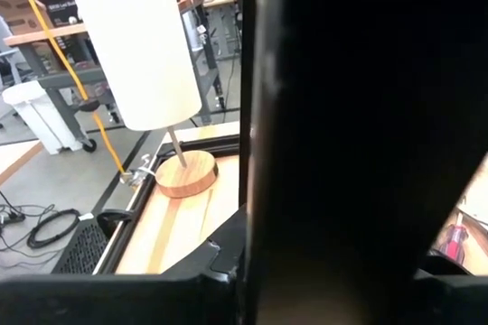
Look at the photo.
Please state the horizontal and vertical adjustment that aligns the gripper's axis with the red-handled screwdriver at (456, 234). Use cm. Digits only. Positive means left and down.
-29.0, 18.9
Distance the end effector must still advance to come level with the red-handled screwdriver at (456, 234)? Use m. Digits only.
0.277
